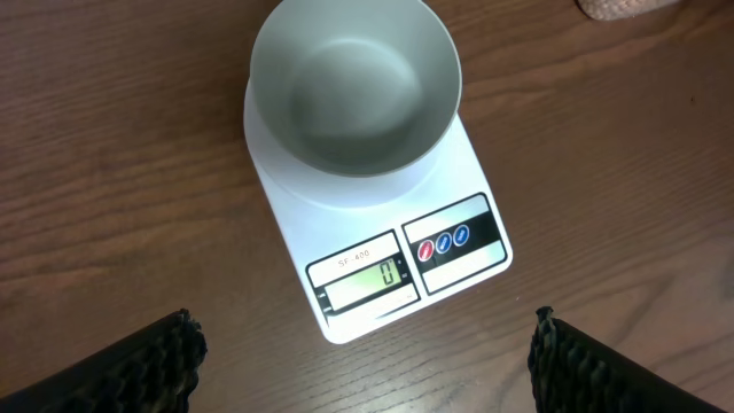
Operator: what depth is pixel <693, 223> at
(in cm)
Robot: I'd say 31.5 cm.
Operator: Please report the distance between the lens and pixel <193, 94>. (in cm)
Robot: Approximately 28.1 cm.
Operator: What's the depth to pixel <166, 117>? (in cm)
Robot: Its depth is about 27.7 cm.
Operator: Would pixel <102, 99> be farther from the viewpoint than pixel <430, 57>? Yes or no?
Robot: yes
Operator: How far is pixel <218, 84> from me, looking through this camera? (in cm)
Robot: Depth: 28.4 cm.
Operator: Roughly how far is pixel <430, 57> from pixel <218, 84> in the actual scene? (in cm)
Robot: Around 16.2 cm.
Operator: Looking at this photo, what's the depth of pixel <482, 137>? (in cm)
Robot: It's roughly 30.3 cm from the lens.
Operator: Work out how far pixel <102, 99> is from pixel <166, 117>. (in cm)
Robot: Roughly 4.8 cm.
